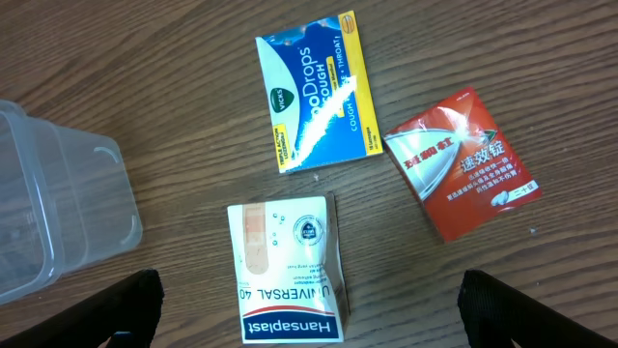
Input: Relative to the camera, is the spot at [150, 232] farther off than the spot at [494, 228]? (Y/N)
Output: Y
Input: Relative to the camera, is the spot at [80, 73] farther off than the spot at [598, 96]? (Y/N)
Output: Y
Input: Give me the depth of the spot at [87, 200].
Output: 247 mm
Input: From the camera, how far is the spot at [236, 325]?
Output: 278 mm
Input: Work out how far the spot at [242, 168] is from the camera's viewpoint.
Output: 281 mm
